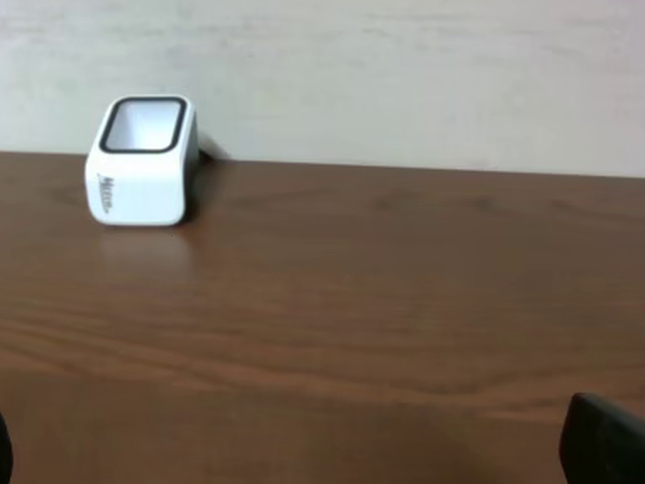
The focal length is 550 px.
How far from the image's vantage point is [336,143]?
0.593 metres

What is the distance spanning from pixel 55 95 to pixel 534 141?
514 mm

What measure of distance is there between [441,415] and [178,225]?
0.938 ft

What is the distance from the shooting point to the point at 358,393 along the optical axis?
0.323 m

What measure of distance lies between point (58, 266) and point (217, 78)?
25.6 cm

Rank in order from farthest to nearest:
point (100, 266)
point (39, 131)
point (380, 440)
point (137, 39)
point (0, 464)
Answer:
point (39, 131)
point (137, 39)
point (100, 266)
point (380, 440)
point (0, 464)

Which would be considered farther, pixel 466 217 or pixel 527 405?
pixel 466 217

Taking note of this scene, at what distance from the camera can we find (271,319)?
0.379 m

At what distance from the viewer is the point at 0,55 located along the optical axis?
1.858 feet

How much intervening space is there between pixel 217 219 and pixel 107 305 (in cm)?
14.4

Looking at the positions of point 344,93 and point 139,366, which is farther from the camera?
point 344,93

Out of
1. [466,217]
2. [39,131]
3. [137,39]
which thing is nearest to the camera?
[466,217]

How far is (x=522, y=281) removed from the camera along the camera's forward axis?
0.427m

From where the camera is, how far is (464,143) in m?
0.585

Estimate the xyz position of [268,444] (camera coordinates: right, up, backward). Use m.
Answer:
(-0.029, -0.108, -0.289)

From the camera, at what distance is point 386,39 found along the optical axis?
1.757 ft

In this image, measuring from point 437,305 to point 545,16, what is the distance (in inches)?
11.95

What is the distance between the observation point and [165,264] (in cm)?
43.3

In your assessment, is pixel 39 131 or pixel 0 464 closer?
pixel 0 464

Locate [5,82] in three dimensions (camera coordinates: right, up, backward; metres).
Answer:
(-0.351, 0.178, -0.581)

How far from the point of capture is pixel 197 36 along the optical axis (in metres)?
0.545

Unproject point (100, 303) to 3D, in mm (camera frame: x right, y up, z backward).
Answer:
(-162, -45, -387)

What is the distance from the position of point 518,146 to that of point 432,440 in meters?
0.380
